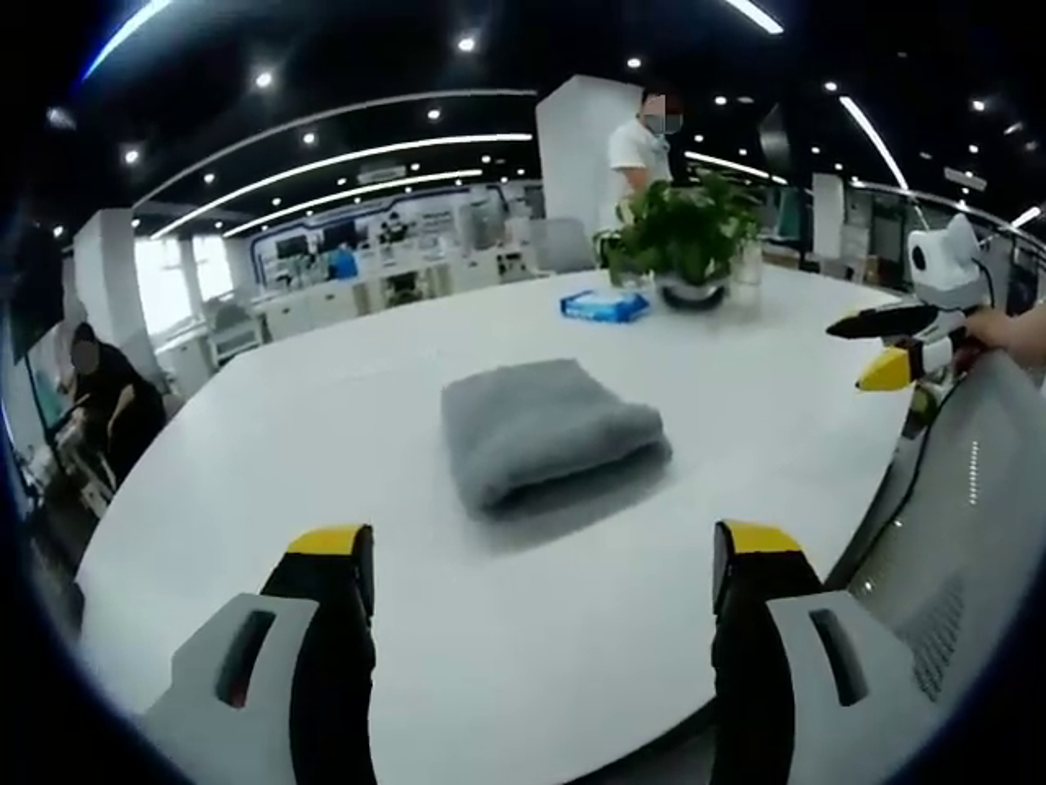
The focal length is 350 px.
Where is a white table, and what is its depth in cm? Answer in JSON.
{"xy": [311, 424], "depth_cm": 40.4}
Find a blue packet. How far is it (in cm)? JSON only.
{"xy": [603, 303], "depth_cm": 67.7}
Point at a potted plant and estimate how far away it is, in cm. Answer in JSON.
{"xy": [687, 236], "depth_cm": 60.3}
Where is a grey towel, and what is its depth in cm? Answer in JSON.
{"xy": [553, 430], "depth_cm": 25.9}
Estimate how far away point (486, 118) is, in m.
4.09
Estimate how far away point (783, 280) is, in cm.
106.4
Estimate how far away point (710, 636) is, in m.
0.14
